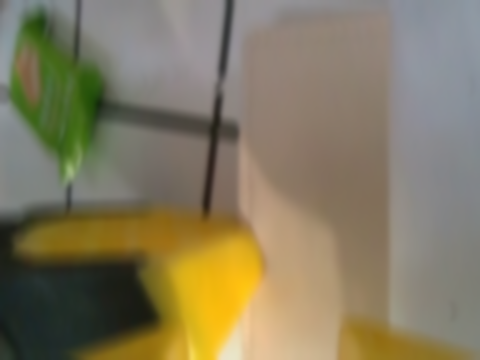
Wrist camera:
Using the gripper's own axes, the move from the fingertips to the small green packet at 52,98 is 93 mm to the left, 30 mm up and 114 mm forward.
